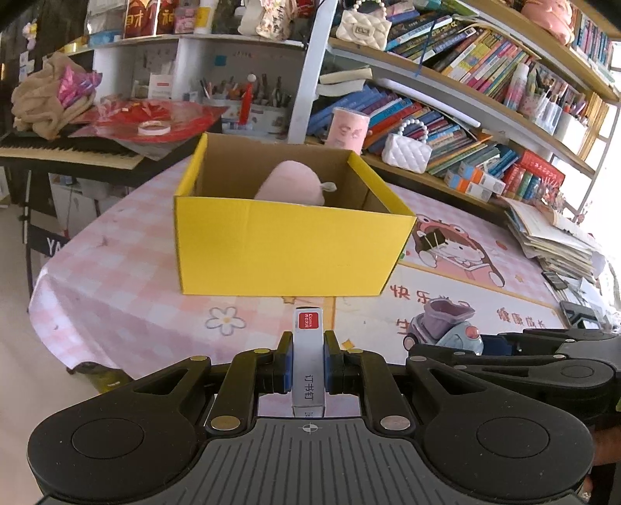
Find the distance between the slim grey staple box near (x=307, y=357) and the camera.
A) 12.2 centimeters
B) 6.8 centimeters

A)

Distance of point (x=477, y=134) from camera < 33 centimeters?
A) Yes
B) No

B)

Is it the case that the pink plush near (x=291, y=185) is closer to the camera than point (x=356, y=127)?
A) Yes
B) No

A)

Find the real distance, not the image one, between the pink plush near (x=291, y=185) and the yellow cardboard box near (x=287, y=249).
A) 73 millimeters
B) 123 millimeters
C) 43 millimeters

B)

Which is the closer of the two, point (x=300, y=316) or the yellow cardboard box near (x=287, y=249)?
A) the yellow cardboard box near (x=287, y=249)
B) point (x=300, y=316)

B)

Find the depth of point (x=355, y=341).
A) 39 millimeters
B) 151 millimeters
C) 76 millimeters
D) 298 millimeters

D)

